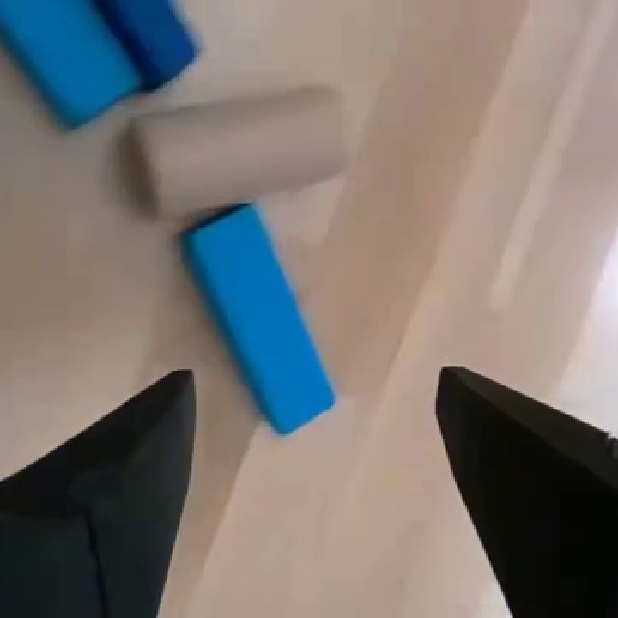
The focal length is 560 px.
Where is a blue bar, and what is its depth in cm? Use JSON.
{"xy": [258, 318], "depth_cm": 18.0}
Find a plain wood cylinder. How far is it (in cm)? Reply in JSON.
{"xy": [237, 145], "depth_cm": 15.5}
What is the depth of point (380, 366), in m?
0.216
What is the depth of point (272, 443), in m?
0.203
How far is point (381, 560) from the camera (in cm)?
23.0
